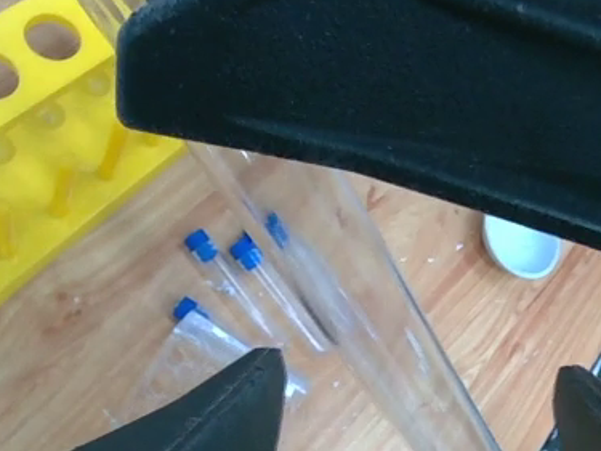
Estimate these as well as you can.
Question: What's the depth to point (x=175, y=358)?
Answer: Roughly 15.2 inches from the viewpoint.

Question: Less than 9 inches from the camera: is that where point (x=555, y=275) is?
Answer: no

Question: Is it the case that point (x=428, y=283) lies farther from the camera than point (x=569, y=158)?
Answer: yes

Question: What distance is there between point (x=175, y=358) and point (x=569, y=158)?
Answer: Close to 12.9 inches.

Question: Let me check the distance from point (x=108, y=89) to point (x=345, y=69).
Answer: approx 13.7 inches

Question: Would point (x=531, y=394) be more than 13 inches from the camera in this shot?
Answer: yes

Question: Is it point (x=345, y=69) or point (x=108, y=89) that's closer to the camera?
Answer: That's point (x=345, y=69).

